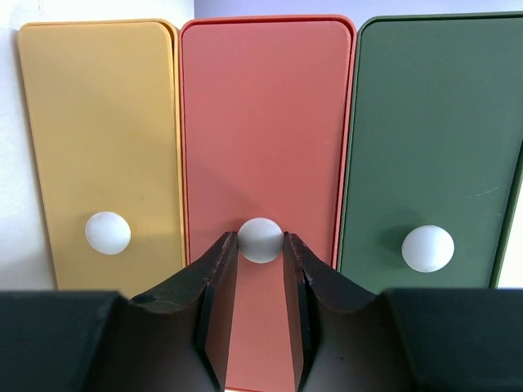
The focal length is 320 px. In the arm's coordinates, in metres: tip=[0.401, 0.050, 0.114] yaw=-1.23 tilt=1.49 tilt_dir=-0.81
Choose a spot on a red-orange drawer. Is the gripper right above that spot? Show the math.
Red-orange drawer: pixel (266, 122)
Where the gripper would land: (258, 239)
Offset right in the image ≈ 0.008 m
Offset up in the image ≈ 0.052 m
Image right, in the arm's axes = (cos(yaw), sin(yaw)) = (cos(-1.23), sin(-1.23)) = (0.334, -0.942)
Image up, in the arm's axes = (-sin(yaw), cos(yaw)) = (0.942, 0.334)
Move = offset right * image right + offset up * image up = 0.008 * (0.334, -0.942) + 0.052 * (0.942, 0.334) = (0.052, 0.010) m
New position = tip + move = (0.401, 0.050) + (0.052, 0.010) = (0.453, 0.060) m
Distance to move = sqrt(0.052^2 + 0.010^2) = 0.053 m
Lined up (within 0.02 m)? 0.053 >= 0.02, so no
